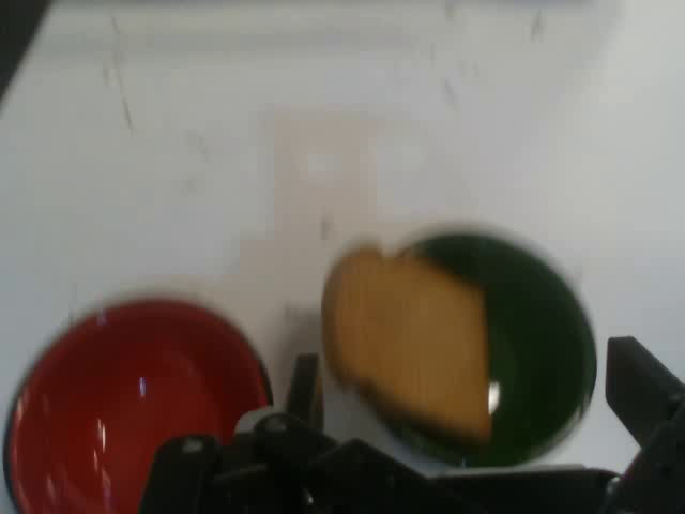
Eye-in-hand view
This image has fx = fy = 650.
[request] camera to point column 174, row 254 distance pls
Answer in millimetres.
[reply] About 278 mm from the camera.
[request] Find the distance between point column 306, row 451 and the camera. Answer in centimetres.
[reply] Depth: 11.5 cm.
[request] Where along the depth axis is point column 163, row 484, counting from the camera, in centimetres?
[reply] Looks like 10.8 cm.
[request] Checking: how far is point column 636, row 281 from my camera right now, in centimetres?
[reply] It's about 29.3 cm away.
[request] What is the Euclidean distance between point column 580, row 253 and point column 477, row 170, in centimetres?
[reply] Around 6.0 cm, point to point.
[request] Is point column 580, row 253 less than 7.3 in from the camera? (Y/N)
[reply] N
